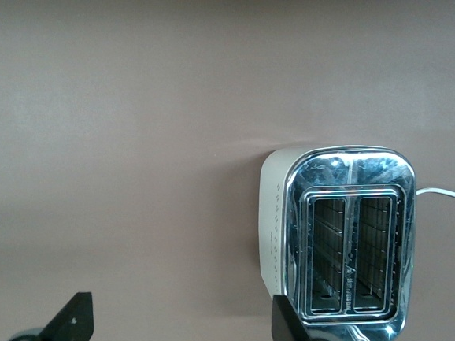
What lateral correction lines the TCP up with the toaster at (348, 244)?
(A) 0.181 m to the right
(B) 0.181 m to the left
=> (A) 0.181 m to the right
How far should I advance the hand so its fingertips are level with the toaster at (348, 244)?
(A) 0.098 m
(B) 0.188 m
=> (B) 0.188 m
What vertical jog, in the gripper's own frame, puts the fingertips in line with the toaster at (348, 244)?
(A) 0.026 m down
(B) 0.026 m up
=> (A) 0.026 m down
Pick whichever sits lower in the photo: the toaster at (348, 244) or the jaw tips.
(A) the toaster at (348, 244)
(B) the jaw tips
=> (B) the jaw tips
